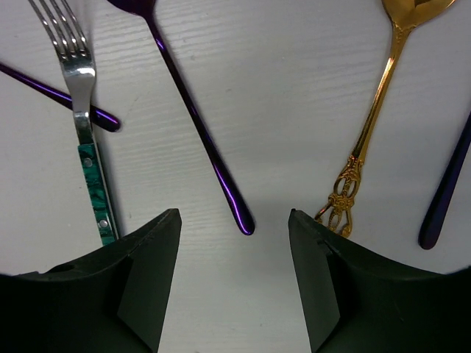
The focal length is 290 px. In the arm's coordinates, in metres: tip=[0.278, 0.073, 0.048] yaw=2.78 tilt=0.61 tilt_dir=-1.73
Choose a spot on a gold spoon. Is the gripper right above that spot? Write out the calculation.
Gold spoon: at (408, 14)
Where the gripper would land: (244, 187)
Offset right in the picture ≈ 0.085 m
Offset up in the picture ≈ 0.098 m
Picture right, in the arm's axes = (cos(yaw), sin(yaw)) = (cos(2.78), sin(2.78)) = (-0.935, 0.354)
Picture up, in the arm's axes = (-sin(yaw), cos(yaw)) = (-0.354, -0.935)
Move = offset right × picture right + offset up × picture up = 0.085 × (-0.935, 0.354) + 0.098 × (-0.354, -0.935) = (-0.114, -0.062) m
Goal = tip + move = (0.278, 0.073) + (-0.114, -0.062) = (0.164, 0.011) m
Length of the move = √((-0.114)² + (-0.062)²) = 0.130 m
Lined up (within 0.02 m)? 0.130 ≥ 0.02, so no
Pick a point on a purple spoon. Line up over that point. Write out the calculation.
Purple spoon: at (244, 222)
Where the gripper would land: (244, 187)
Offset right in the picture ≈ 0.001 m
Offset up in the picture ≈ -0.024 m
Picture right, in the arm's axes = (cos(yaw), sin(yaw)) = (cos(2.78), sin(2.78)) = (-0.935, 0.354)
Picture up, in the arm's axes = (-sin(yaw), cos(yaw)) = (-0.354, -0.935)
Move = offset right × picture right + offset up × picture up = 0.001 × (-0.935, 0.354) + (-0.024) × (-0.354, -0.935) = (0.008, 0.023) m
Goal = tip + move = (0.278, 0.073) + (0.008, 0.023) = (0.286, 0.096) m
Length of the move = √(0.008² + 0.023²) = 0.024 m
Lined up before the move (within 0.02 m)? 0.024 ≥ 0.02, so no
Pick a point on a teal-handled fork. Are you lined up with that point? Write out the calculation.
Teal-handled fork: at (66, 34)
Where the gripper would land: (244, 187)
Offset right in the picture ≈ -0.113 m
Offset up in the picture ≈ 0.098 m
Picture right, in the arm's axes = (cos(yaw), sin(yaw)) = (cos(2.78), sin(2.78)) = (-0.935, 0.354)
Picture up, in the arm's axes = (-sin(yaw), cos(yaw)) = (-0.354, -0.935)
Move = offset right × picture right + offset up × picture up = -0.113 × (-0.935, 0.354) + 0.098 × (-0.354, -0.935) = (0.071, -0.132) m
Goal = tip + move = (0.278, 0.073) + (0.071, -0.132) = (0.349, -0.059) m
Length of the move = √(0.071² + (-0.132)²) = 0.150 m
Lined up (within 0.02 m)? 0.150 ≥ 0.02, so no
